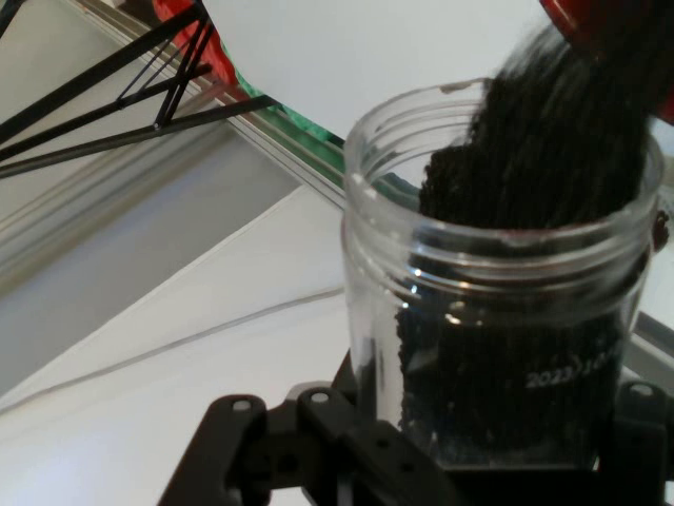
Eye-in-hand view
Prompt: What's the range from the camera to the point at (88, 382)?
Response: 82.5 cm

Prompt: Checking: how far is the point at (8, 94) from my camera right now?
Response: 171.3 cm

Prompt: When you look at this photo, can you tell me which of the two, the point at (184, 278) or the point at (311, 452), is positioned farther away from the camera that took it?
Response: The point at (184, 278)

Prompt: What depth would a depth sensor at the camera report for the point at (257, 150)?
Response: 108.2 cm

Prompt: Distance of the point at (71, 490) from the lens?
Response: 72.0 cm

Prompt: I'd like the distance from the camera to the point at (266, 192).
Response: 99.2 cm

